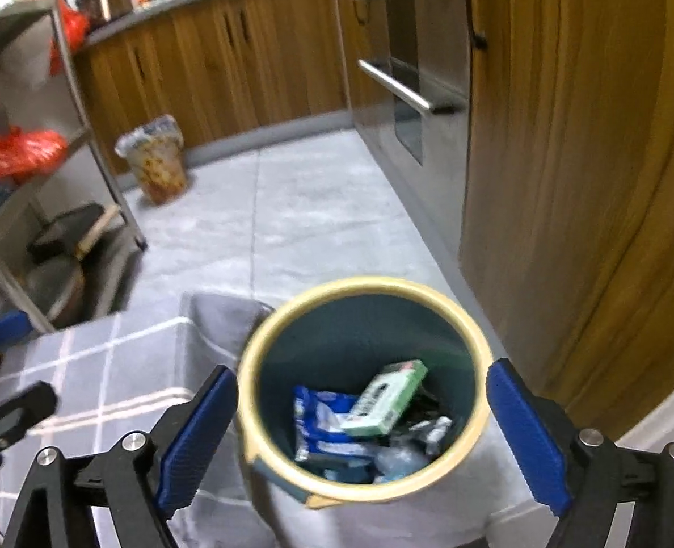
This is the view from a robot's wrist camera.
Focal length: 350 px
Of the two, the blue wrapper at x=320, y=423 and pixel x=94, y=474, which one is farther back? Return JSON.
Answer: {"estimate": "blue wrapper at x=320, y=423"}
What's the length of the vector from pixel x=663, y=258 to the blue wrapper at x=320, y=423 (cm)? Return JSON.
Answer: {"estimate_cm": 40.2}
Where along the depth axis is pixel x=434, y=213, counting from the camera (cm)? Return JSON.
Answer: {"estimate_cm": 71.2}
